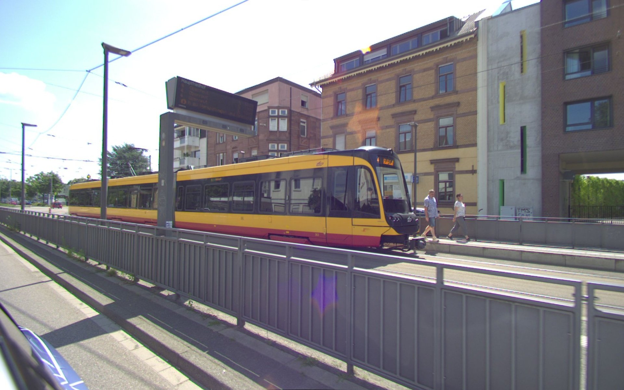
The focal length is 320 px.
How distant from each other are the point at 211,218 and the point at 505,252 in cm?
1162

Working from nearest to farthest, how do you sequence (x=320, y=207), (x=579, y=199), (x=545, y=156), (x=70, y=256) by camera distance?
(x=70, y=256), (x=320, y=207), (x=545, y=156), (x=579, y=199)

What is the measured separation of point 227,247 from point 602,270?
11075 mm

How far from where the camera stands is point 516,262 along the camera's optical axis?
9207 mm

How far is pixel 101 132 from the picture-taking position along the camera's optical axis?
6936 mm

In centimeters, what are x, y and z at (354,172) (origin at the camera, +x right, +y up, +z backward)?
(170, 75, -1162)

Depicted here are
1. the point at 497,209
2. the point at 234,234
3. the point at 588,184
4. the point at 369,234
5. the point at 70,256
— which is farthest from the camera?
the point at 588,184

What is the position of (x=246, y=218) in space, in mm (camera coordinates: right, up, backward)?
(-2459, -988, -13130)

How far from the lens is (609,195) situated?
3756 centimetres

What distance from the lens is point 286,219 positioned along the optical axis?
1163 cm

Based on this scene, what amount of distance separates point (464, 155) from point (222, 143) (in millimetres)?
28747

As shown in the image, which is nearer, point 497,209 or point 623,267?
point 623,267

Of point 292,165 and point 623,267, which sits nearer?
point 623,267

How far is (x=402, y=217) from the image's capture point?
370 inches

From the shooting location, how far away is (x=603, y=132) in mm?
16994

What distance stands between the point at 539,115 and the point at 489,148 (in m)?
3.08

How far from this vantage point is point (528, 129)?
1948 cm

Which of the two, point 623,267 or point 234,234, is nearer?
point 623,267

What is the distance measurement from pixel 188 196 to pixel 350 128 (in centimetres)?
1598

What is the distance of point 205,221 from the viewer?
15226 millimetres

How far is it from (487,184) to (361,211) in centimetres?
1483

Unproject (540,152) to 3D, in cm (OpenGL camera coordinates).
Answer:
(1367, 235, -1902)

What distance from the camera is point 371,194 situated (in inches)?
462
